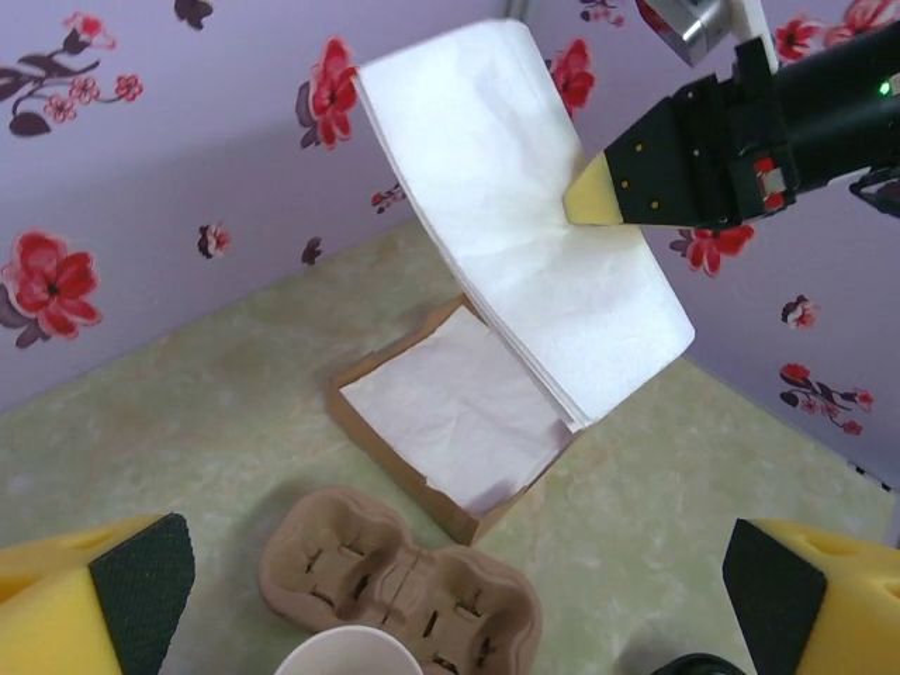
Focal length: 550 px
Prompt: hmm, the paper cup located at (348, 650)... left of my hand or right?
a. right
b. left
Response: b

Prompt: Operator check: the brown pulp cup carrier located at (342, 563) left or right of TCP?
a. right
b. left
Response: b

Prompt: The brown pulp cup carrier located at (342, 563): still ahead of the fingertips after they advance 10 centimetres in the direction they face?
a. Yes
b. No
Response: a

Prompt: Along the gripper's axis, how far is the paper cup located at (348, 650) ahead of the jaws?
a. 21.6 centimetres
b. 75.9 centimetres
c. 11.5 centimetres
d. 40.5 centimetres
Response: c

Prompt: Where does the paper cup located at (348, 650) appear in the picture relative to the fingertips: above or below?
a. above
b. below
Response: b

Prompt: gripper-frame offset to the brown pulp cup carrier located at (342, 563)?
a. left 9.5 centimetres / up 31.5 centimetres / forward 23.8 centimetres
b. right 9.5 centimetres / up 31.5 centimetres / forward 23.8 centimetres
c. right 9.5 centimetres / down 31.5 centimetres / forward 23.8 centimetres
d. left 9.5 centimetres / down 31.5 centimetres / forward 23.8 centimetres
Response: d

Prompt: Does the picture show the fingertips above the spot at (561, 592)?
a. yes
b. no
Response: a

